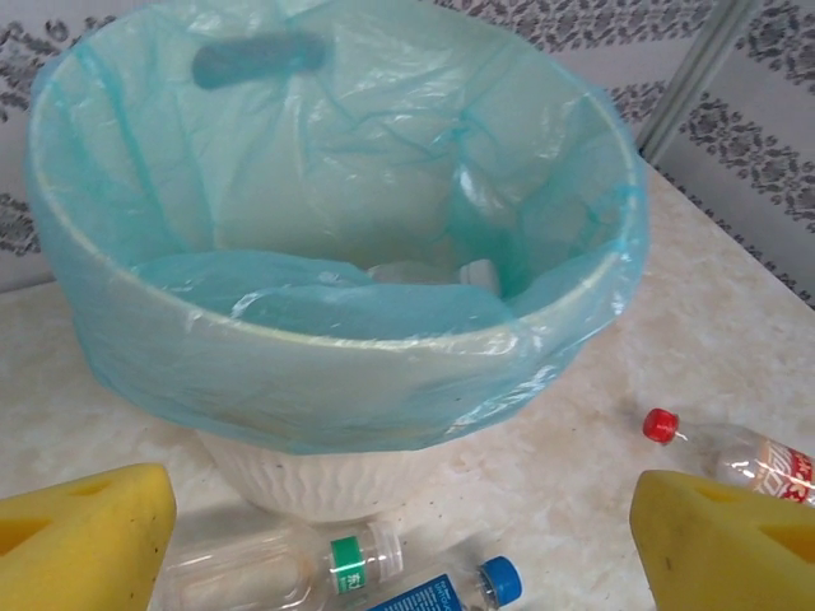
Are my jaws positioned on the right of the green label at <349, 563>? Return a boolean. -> true
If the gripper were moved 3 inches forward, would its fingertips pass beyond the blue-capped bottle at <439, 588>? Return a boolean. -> false
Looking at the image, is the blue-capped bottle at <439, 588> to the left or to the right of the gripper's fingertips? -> right
